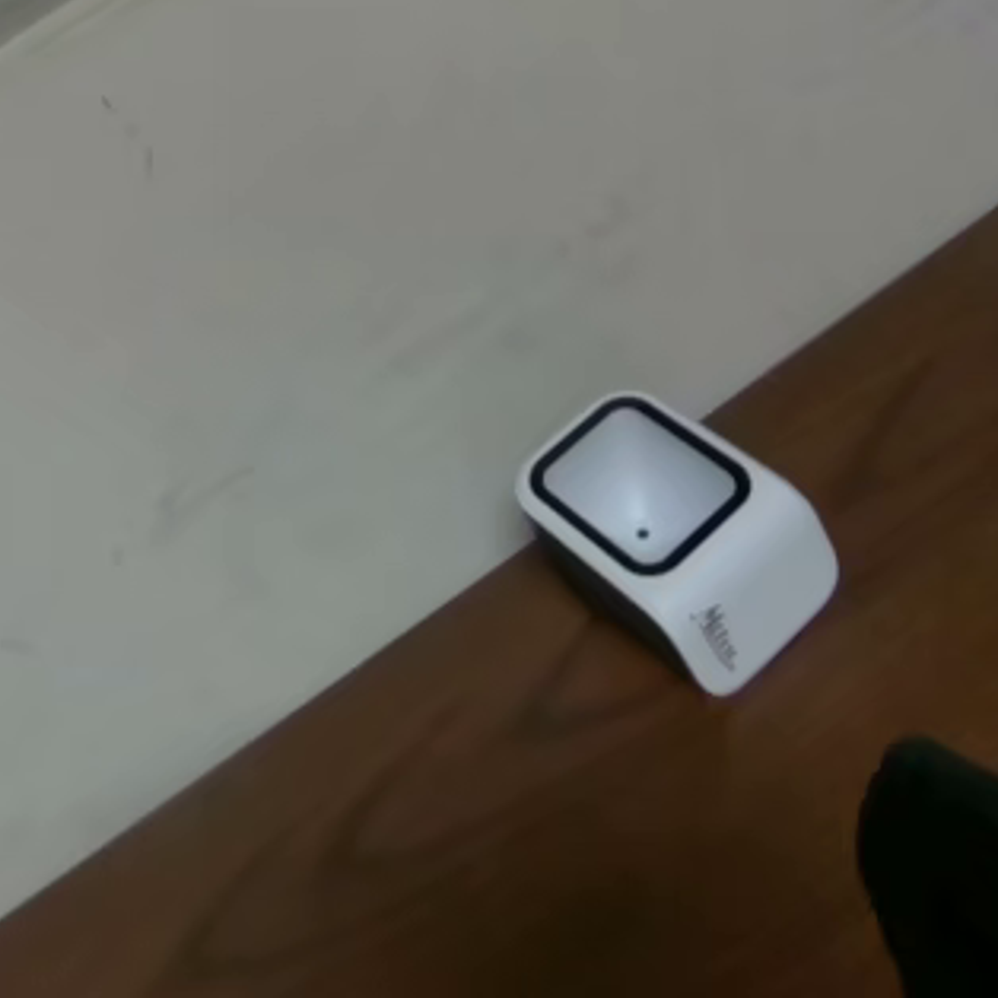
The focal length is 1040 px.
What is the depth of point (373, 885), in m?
0.464
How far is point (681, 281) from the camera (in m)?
0.557
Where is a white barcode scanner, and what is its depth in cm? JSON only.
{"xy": [684, 535], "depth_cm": 44.8}
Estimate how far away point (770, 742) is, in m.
0.429
